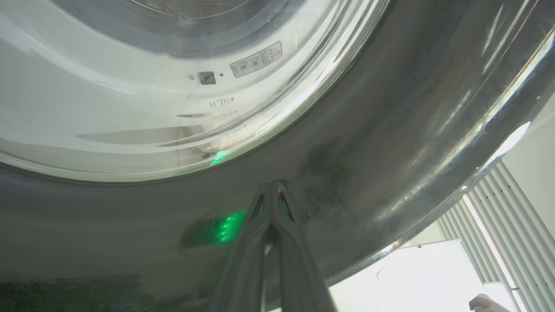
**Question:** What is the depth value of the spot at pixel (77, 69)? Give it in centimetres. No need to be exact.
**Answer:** 25 cm.

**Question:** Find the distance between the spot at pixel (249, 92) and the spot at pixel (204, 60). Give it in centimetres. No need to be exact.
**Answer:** 7 cm.

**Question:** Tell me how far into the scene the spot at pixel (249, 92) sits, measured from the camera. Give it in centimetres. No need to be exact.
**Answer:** 31 cm.

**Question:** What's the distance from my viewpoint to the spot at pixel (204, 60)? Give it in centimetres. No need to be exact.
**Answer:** 27 cm.

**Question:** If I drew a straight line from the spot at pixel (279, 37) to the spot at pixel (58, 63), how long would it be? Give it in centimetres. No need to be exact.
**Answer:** 27 cm.

